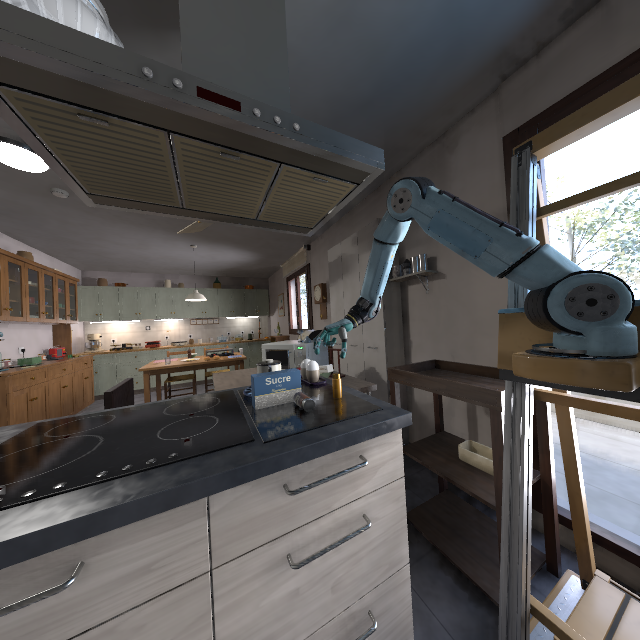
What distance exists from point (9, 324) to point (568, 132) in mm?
5082

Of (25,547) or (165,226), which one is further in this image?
(165,226)

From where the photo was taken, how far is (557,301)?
1.398 ft

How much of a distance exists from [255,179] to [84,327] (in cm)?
588.3

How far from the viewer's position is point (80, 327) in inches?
172.68

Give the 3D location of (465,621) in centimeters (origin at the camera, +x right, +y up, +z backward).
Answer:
(56.9, -118.0, -88.2)

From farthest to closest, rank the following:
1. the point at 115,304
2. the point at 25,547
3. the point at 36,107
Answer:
1. the point at 115,304
2. the point at 36,107
3. the point at 25,547

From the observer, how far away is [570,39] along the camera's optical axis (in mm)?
1044

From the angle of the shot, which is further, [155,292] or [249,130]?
[155,292]

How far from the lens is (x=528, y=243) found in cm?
45.7

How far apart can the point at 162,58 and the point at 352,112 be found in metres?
1.018

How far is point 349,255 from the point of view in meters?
2.332

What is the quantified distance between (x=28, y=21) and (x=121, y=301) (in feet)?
17.847

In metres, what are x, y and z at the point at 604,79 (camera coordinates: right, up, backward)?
(1.207, 1.020, -0.957)

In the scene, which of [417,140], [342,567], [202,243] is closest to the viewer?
[342,567]

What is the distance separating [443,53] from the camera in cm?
112.5

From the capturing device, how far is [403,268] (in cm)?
186.0

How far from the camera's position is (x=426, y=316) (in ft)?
5.906

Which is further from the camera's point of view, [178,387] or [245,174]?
[178,387]

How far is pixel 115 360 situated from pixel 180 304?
153.5cm

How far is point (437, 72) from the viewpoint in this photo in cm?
121.1

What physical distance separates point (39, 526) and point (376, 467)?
67.8 centimetres

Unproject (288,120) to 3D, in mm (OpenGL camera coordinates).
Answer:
(-80, 508, -574)
